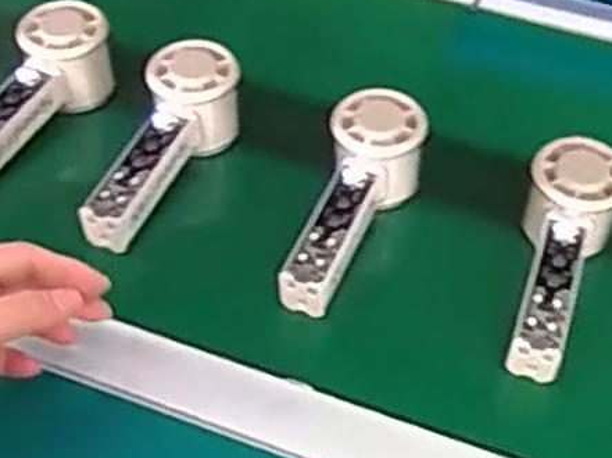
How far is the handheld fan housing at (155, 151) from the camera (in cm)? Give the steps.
Endpoints: (218, 42), (118, 254)
True size ≈ 15.0 cm
Apparent size = √((218 − 118)² + (254 − 42)²) = 234 px
Focal length ≈ 1010 px
Distance = focal length × true size / apparent size = 1010 × 15.0 / 234 = 64.7 cm
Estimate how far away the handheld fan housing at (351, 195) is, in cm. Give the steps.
Endpoints: (393, 89), (317, 319)
True size ≈ 14.9 cm
Apparent size = √((393 − 317)² + (319 − 89)²) = 242 px
Distance = focal length × true size / apparent size = 1010 × 14.9 / 242 = 62.2 cm
